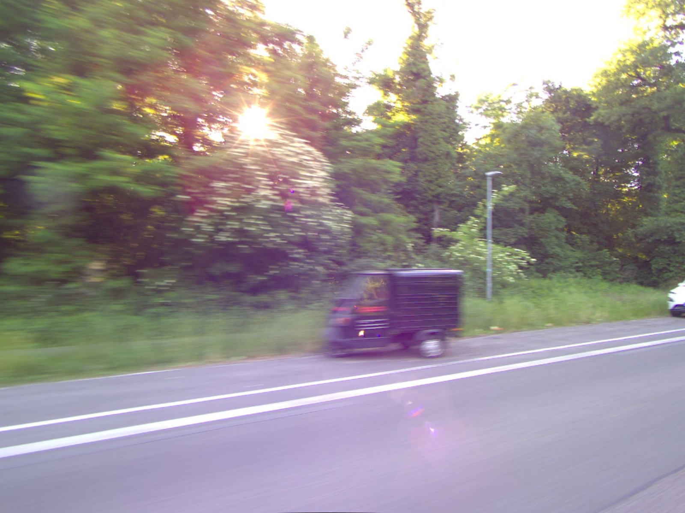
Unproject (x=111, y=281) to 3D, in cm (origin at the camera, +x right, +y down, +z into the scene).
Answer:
(-584, 62, 1049)

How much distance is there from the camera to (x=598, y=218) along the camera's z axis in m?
32.3

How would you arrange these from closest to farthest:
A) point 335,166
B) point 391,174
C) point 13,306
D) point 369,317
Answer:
point 369,317, point 13,306, point 335,166, point 391,174

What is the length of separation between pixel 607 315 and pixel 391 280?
10.4 meters

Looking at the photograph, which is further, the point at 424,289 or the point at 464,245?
the point at 464,245

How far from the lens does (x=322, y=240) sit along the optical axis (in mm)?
13435

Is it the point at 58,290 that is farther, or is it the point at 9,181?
the point at 9,181

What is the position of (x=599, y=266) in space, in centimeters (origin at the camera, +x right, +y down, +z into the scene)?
(1736, 63, 2895)

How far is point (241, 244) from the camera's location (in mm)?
11245

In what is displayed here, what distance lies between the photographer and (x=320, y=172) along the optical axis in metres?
11.0

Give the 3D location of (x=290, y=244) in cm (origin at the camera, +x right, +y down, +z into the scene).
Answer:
(-150, -34, 1195)

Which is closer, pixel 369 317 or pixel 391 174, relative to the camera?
pixel 369 317

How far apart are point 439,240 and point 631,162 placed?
17287 mm

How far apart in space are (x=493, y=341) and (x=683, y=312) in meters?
11.4

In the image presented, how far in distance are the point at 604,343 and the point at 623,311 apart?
24.4 feet

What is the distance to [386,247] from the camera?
669 inches

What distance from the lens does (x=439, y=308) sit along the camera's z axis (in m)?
7.59

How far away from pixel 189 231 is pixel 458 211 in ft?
58.6

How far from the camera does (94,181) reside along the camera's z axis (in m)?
8.97

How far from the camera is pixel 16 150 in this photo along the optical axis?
950 centimetres

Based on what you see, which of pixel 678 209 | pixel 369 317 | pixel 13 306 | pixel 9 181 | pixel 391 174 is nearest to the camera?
pixel 369 317

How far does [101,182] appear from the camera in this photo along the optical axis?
8991mm

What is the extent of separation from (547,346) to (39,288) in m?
11.6
